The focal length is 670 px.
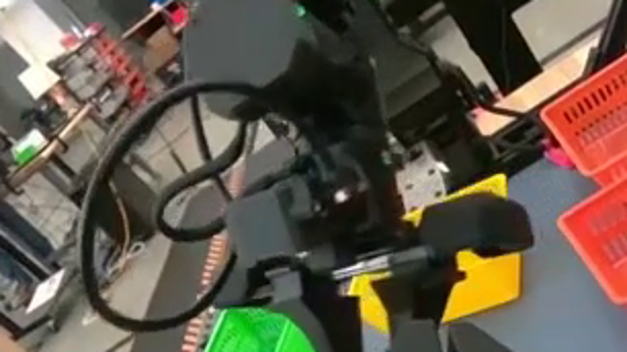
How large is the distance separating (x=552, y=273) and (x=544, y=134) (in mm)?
194

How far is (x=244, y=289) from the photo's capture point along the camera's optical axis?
1.246ft

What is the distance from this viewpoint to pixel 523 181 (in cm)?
63.8

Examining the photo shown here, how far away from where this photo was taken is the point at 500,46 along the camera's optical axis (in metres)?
0.999

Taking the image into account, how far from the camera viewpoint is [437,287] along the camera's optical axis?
0.344 meters

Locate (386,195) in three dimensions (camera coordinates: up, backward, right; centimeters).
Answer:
(-1.1, -35.3, 4.0)

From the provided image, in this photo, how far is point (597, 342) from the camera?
1.399 ft

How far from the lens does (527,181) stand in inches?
24.90

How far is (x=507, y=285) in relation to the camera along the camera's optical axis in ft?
1.678

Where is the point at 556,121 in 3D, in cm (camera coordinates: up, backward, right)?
(4.9, -58.3, 21.9)

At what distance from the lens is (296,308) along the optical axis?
361 mm

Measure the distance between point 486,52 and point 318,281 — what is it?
28.74 inches

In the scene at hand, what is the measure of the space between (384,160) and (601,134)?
0.311m

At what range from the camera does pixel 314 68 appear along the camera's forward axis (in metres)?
0.326

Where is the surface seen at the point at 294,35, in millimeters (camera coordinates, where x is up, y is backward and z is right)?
(64, -314, -8)

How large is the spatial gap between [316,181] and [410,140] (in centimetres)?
34.6
